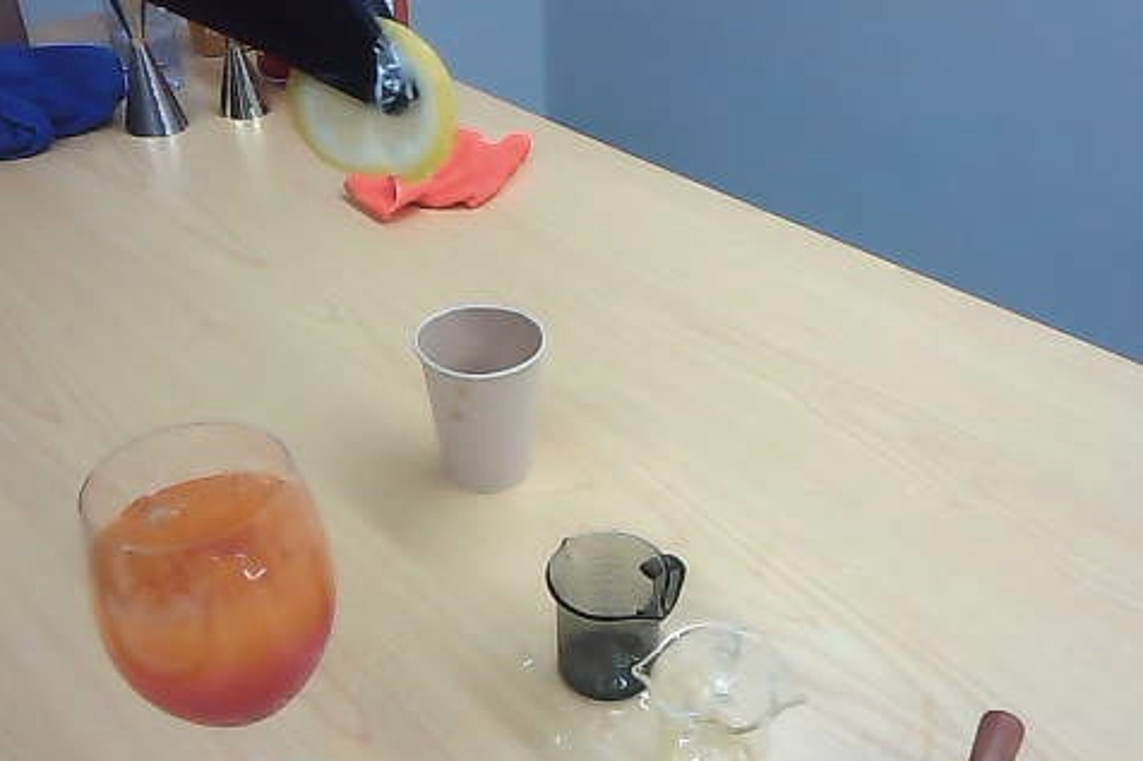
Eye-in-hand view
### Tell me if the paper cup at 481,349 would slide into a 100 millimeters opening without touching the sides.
yep

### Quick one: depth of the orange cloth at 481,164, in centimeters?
99.5 centimeters

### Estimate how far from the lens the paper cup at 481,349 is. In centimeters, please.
66.3 centimeters

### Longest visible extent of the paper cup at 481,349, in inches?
4.4 inches

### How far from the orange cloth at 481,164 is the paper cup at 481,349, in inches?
15.1 inches

